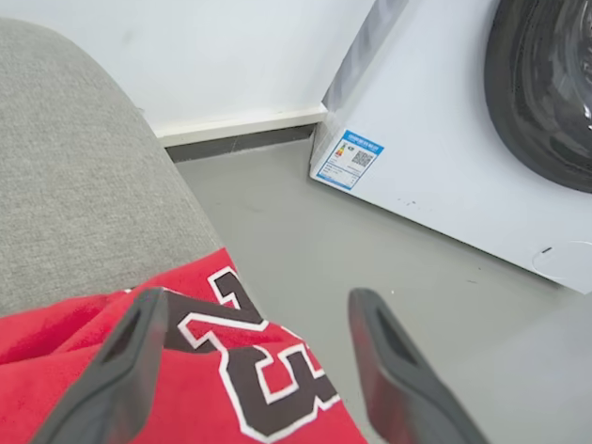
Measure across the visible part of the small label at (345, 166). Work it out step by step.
Actual size ≈ 9.9 cm
Edges: (332, 185), (366, 138)
Size in the image = √((366 - 332)² + (185 - 138)²) = 58 px
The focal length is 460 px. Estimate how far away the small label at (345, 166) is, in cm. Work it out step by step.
Depth = focal length × actual size / size in the image = 460 × 9.9 / 58 = 78.5 cm
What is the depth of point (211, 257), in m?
0.223
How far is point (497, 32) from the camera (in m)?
0.551
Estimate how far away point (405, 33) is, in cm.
59.7
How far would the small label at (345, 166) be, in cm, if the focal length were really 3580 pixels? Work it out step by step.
Depth = focal length × actual size / size in the image = 3580 × 9.9 / 58 = 611.1 cm
